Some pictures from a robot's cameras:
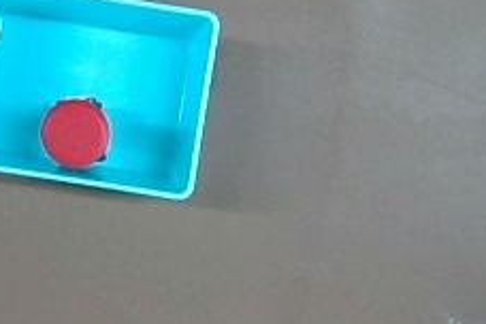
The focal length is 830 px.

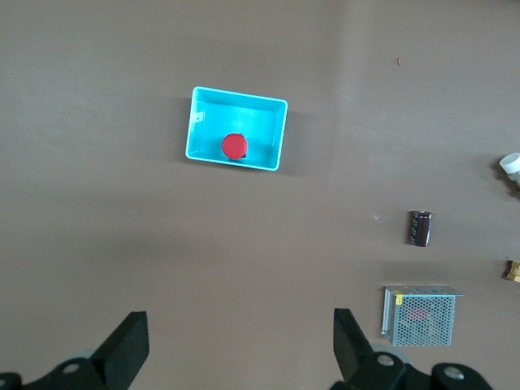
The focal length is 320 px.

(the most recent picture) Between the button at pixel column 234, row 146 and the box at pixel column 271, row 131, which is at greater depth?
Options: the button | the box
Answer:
the box
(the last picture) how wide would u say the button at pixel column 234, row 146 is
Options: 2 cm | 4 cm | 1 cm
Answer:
4 cm
